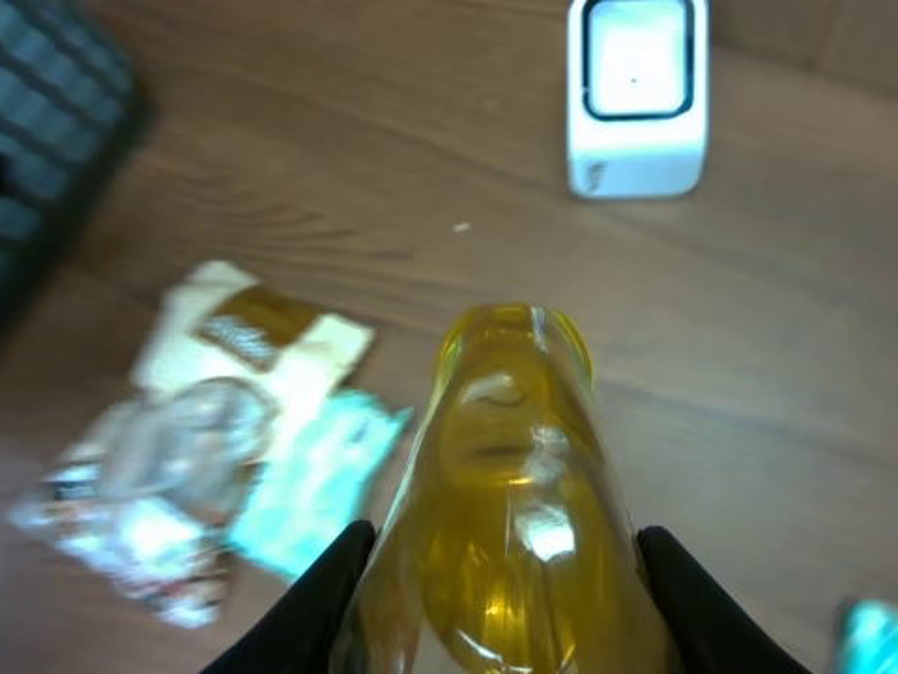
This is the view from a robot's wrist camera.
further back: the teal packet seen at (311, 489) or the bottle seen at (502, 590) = The teal packet
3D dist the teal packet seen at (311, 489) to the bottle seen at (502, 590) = 35cm
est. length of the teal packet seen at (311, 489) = 12cm
